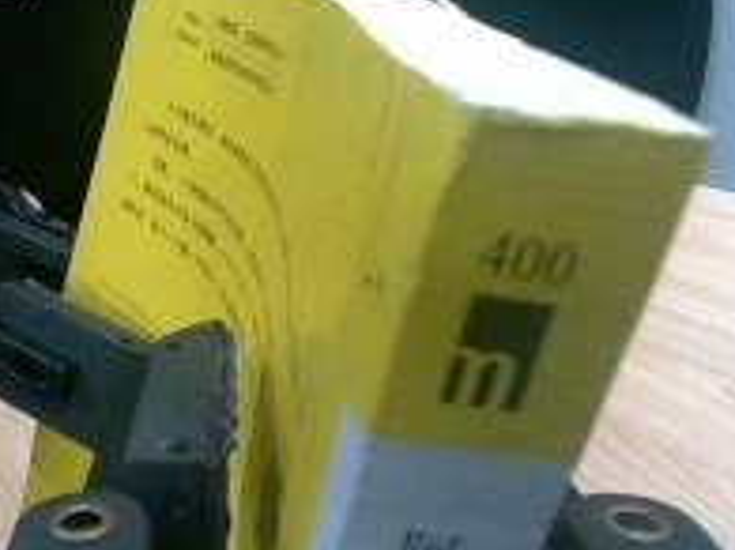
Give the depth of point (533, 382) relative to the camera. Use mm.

Roughly 58 mm.

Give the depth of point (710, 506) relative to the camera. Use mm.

Roughly 321 mm.

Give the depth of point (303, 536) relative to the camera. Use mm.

Roughly 68 mm.

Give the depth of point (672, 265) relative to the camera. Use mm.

Roughly 498 mm.

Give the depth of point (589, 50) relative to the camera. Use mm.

Roughly 1558 mm.

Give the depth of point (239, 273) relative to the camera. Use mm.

Roughly 114 mm.

